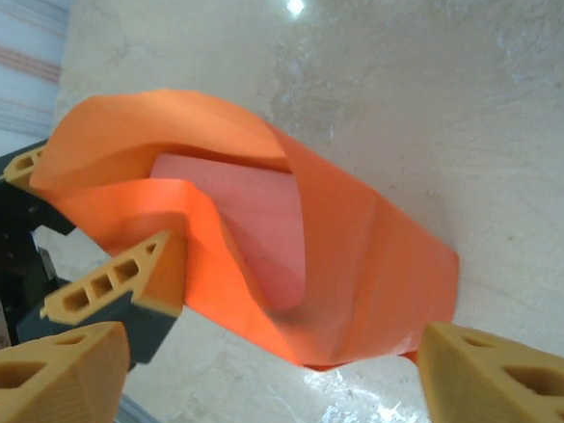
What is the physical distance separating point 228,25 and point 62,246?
0.437m

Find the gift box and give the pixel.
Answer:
[263,224]

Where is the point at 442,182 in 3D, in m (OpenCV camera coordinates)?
(0.115, -0.021, 0.274)

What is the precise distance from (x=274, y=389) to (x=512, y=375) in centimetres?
30.5

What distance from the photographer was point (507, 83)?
0.833 ft

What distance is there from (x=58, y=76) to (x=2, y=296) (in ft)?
2.090

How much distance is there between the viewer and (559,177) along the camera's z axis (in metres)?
0.235

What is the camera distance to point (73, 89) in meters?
0.619

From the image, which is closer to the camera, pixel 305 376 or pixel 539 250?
pixel 539 250

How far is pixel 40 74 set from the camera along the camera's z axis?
0.657m

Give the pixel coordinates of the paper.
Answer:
(379, 263)

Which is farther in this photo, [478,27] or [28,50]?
[28,50]

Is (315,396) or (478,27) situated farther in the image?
(315,396)

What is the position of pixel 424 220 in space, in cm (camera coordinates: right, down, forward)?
(10.4, 0.6, 27.9)

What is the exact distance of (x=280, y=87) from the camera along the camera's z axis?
36.5cm

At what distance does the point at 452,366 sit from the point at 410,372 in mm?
222

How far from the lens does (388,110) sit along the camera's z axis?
11.83 inches

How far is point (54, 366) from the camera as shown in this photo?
6.9cm

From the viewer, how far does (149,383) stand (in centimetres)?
44.6
